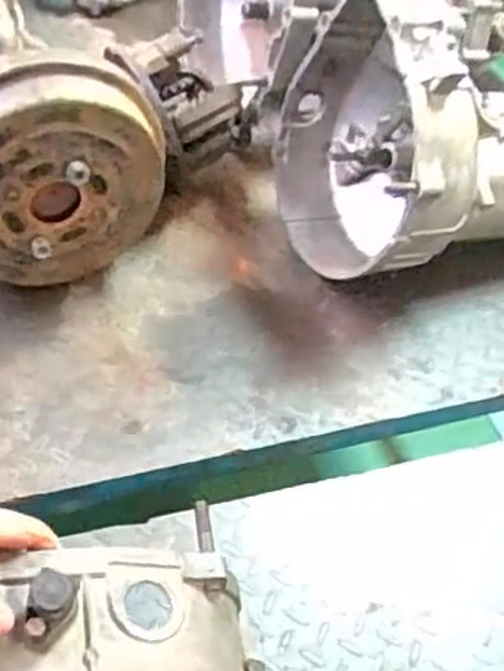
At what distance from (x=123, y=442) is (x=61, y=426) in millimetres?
69

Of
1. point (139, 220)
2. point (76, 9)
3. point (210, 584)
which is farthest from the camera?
point (76, 9)

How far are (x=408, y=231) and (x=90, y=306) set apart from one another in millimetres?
370

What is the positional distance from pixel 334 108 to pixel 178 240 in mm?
258

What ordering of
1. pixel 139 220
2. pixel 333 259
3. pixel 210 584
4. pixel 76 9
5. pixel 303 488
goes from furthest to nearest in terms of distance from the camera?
1. pixel 76 9
2. pixel 333 259
3. pixel 139 220
4. pixel 303 488
5. pixel 210 584

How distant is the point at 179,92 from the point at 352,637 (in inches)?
27.05

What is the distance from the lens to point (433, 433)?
1.015m

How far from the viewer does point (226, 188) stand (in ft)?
4.176

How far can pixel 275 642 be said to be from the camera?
75.0 centimetres

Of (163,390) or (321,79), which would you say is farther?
(321,79)

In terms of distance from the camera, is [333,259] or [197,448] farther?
[333,259]

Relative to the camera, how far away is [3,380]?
90.7cm

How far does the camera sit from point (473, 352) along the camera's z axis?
3.459 ft

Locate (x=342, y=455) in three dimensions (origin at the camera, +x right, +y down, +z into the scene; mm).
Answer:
(101, 138, 954)

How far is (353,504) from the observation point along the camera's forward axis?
2.847 ft

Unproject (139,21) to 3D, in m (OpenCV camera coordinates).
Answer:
(-0.198, -0.533, 1.493)

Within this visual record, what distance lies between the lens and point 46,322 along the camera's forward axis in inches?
38.34

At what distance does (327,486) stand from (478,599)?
18.3 centimetres

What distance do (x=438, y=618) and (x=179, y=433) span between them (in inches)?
12.66

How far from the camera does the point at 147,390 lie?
0.931 m

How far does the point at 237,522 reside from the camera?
2.735 ft

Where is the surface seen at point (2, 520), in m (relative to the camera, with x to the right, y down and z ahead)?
(-0.144, 0.107, 0.458)
